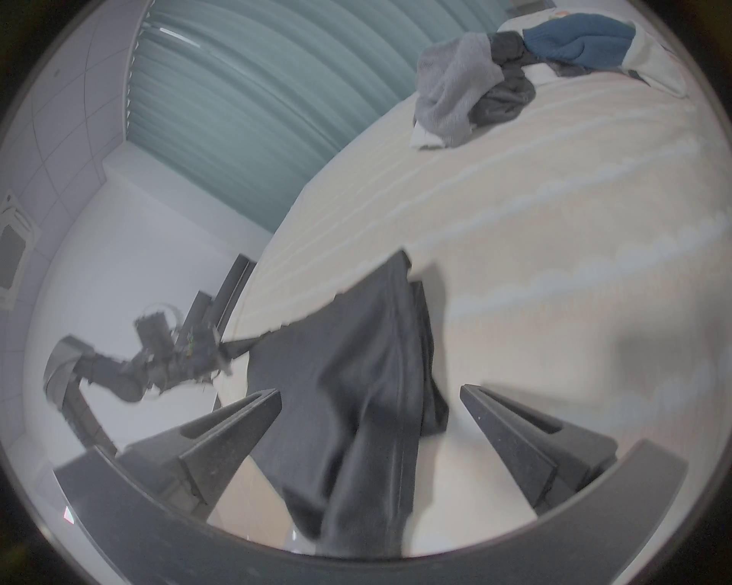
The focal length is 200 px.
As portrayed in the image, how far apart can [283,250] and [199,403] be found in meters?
2.52

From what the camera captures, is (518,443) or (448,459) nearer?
(518,443)

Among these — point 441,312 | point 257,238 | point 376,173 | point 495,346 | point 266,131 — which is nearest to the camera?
point 495,346

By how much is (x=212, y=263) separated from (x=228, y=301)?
1.789 feet

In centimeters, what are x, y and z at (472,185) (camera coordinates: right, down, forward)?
(10.6, -10.7, 16.7)

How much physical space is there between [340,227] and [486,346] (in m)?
0.32

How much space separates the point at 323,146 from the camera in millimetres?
1291

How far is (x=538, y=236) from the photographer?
0.338ft

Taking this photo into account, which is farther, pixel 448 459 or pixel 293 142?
pixel 293 142

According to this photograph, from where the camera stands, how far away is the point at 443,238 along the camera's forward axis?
0.542ft

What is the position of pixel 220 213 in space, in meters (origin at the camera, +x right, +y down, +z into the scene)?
(-1.805, -0.992, 2.004)

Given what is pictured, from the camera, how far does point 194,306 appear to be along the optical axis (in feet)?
5.84

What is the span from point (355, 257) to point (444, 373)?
0.19m

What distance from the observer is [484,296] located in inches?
4.62

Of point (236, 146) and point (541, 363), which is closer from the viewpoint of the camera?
point (541, 363)

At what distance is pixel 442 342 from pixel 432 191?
0.570 feet

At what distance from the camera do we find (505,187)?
137 mm

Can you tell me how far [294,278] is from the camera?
1.347ft

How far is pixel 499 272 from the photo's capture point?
11.6 cm

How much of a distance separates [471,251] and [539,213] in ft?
0.20

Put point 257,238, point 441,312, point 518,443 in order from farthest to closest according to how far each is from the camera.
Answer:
point 257,238
point 441,312
point 518,443

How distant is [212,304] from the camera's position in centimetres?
190.4

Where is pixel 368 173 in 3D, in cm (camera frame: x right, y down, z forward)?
(0.7, -27.3, 41.2)
